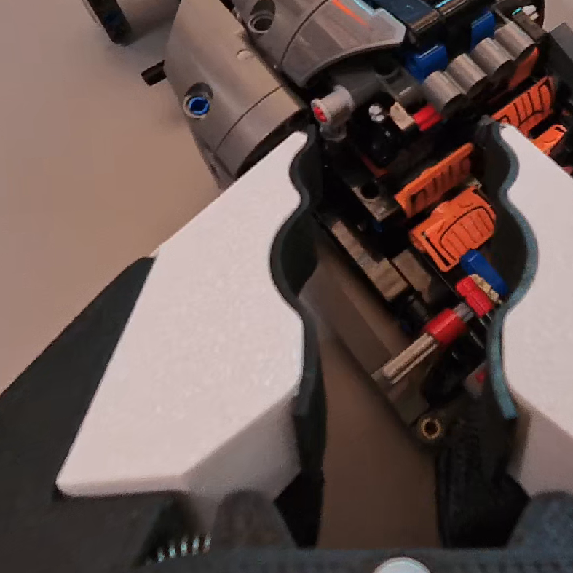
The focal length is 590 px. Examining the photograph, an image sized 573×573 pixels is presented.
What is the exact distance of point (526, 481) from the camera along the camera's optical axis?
72mm

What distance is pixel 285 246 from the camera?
9.8cm

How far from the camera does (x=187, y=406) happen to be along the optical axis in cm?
7.7

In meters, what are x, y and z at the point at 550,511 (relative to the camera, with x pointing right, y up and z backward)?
(0.027, -0.022, -0.059)

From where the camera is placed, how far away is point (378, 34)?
12.3 centimetres

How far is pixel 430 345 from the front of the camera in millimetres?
139

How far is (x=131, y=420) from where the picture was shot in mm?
76

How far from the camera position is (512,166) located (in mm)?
106

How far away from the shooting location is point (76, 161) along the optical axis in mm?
193

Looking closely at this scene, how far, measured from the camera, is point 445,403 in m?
0.149
